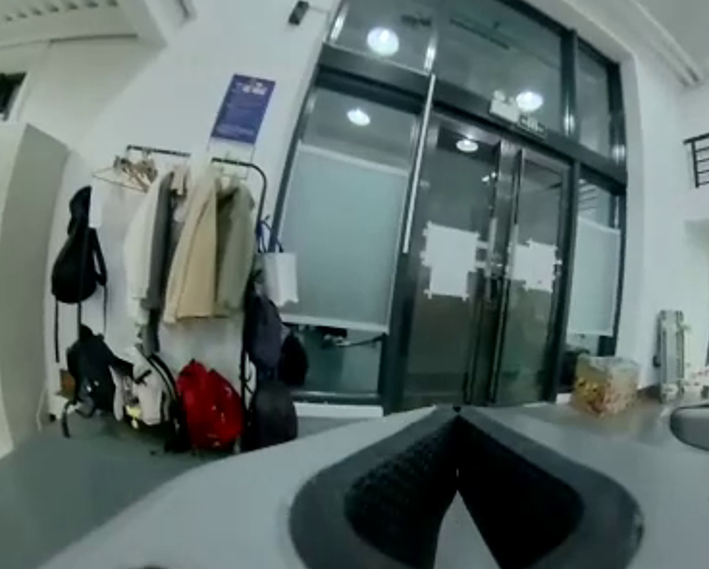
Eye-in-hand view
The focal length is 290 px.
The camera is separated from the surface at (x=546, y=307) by 2.32 meters.
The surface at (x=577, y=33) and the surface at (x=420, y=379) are 4.50 meters apart.
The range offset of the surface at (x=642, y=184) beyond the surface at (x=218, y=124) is 0.35 meters.
